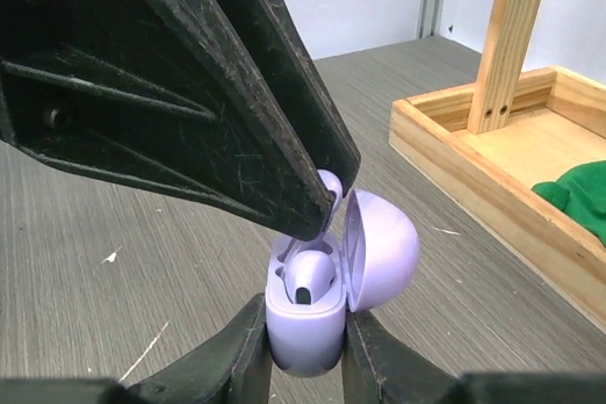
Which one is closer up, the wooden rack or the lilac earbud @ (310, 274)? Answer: lilac earbud
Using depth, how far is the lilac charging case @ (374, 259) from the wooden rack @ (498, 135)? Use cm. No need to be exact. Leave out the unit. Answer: 47
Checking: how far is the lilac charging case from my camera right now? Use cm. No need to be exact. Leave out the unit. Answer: 10
